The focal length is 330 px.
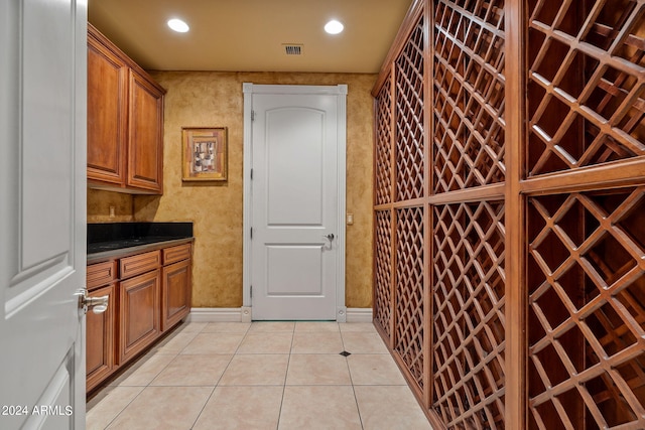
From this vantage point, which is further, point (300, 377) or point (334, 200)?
point (334, 200)

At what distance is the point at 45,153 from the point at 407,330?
7.41 feet

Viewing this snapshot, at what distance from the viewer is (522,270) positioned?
40.7 inches

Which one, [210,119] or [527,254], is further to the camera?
[210,119]

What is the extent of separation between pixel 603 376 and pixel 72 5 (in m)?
1.57

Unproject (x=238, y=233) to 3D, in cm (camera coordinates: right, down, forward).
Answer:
(-88, 19, 348)

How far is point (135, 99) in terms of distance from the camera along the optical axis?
286 cm

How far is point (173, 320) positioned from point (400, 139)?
2.56m

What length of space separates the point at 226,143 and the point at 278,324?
195 centimetres

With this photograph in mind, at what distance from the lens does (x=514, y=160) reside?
1060mm

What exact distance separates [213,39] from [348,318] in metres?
2.91

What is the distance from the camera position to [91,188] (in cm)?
278

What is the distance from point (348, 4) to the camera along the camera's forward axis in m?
2.35

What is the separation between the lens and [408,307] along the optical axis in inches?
91.1

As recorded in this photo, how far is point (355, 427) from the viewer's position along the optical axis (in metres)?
1.78

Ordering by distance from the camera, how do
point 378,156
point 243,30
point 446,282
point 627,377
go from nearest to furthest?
point 627,377 < point 446,282 < point 243,30 < point 378,156

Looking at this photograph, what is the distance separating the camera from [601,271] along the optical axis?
90cm

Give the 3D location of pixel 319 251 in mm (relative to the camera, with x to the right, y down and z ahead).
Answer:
(-26, 380, 3473)

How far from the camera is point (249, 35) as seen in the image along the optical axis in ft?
9.04

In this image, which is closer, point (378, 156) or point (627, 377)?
point (627, 377)

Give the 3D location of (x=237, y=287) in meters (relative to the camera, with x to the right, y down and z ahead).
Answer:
(-0.89, 0.76, 3.48)

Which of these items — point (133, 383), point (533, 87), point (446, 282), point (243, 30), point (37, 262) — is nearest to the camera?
point (37, 262)

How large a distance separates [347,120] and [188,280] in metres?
2.34
